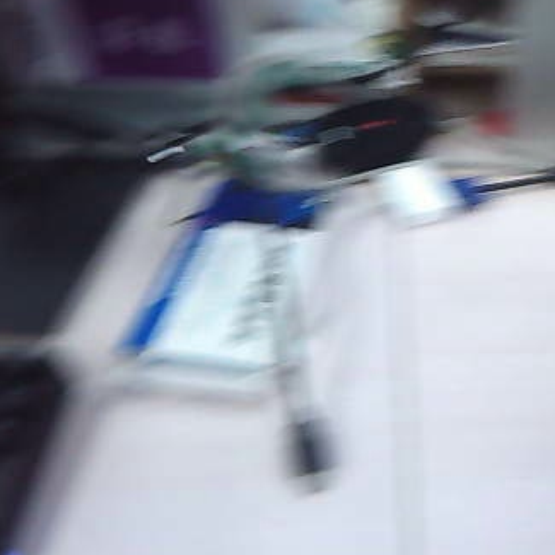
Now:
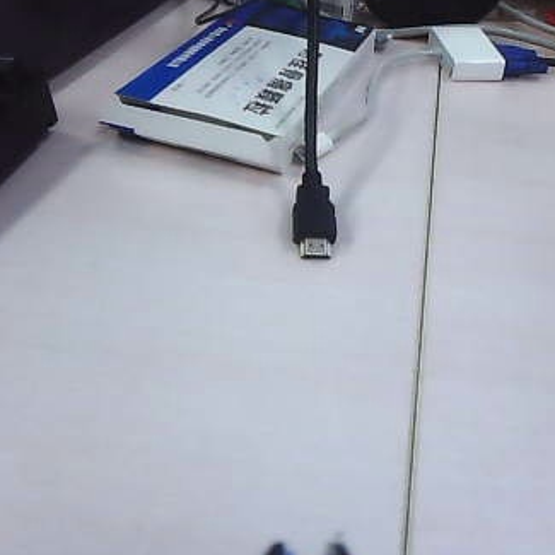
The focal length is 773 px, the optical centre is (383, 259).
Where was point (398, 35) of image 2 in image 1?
[346, 182]
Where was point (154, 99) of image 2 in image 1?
[147, 345]
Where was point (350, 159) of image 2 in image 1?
[324, 361]
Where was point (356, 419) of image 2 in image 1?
out of view
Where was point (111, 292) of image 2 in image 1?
out of view
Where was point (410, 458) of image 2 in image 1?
out of view
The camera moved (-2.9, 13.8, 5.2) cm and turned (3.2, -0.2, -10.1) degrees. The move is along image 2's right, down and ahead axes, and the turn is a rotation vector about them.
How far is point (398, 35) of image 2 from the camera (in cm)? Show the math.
Same point in image 1: (346, 182)
Lens distortion: small
Without the rotation = (346, 182) rotated by (-3.2, 0.2, 10.1) degrees = (359, 220)
Parallax in y = 220 - 35 = 185 px
Pixels from centre = 220 - 259 = -39 px
Depth = (focal length · move down - pixels from centre · move ahead) / parallax = (773 · 13.8 - (-39) · 5.2) / 185 = (10667.4 - (-202.8)) / 185 = 10870.2 / 185 = 58.8 cm
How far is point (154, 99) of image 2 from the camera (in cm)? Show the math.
Same point in image 1: (147, 345)
Lens distortion: small
Without the rotation = (147, 345) rotated by (-3.2, 0.2, 10.1) degrees = (133, 346)
Parallax in y = 346 - 99 = 247 px
Pixels from centre = 346 - 259 = 87 px
Depth = (focal length · move down - pixels from centre · move ahead) / parallax = (773 · 13.8 - 87 · 5.2) / 247 = (10667.4 - 452.4) / 247 = 10215 / 247 = 41.4 cm
